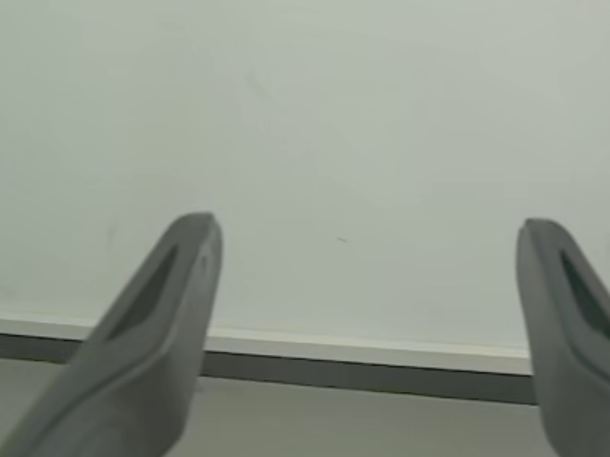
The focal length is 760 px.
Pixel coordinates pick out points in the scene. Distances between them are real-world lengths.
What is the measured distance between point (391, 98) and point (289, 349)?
0.327 metres

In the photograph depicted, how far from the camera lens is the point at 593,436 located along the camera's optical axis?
3.15 inches

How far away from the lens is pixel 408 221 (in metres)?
0.771

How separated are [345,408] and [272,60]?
0.400 meters

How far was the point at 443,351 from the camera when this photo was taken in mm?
822

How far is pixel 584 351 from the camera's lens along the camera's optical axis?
0.083 metres

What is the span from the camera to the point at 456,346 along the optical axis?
826mm

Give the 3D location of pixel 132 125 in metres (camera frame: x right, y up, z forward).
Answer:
(-0.185, 0.111, 0.819)

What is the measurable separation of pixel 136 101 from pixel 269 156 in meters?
0.152

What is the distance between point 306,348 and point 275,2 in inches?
15.28

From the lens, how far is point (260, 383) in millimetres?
929

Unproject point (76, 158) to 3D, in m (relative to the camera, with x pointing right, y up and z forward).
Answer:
(-0.254, 0.079, 0.861)

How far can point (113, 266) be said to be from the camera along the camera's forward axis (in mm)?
916

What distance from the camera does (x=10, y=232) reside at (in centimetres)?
94.2

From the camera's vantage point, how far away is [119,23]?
0.767m

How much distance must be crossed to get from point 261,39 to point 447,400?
449mm

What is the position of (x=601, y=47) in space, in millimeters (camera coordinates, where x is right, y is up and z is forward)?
(257, 159, 632)
